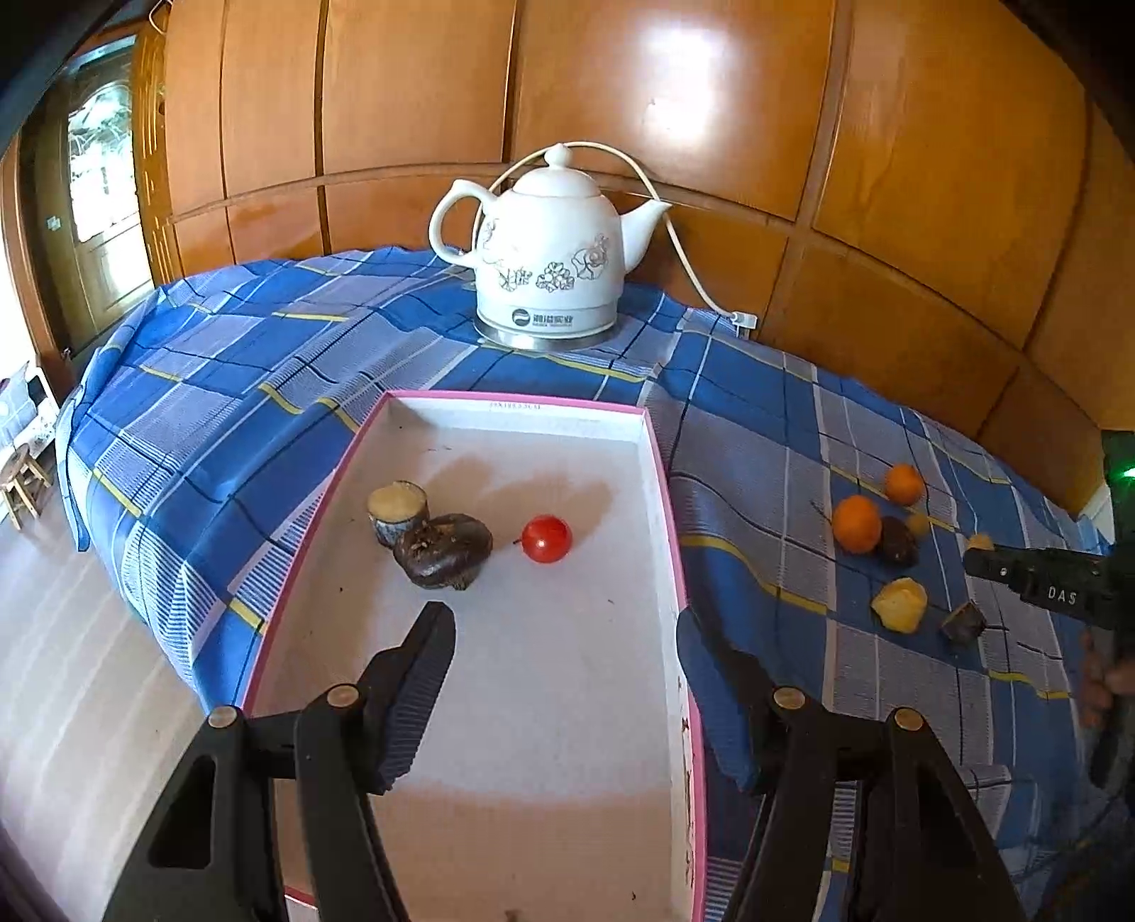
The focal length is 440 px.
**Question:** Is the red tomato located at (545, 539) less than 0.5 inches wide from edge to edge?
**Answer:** No.

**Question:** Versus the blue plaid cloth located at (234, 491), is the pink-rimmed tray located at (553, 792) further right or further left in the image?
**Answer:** Right.

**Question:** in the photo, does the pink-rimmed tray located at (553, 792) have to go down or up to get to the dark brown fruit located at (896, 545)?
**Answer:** Up.

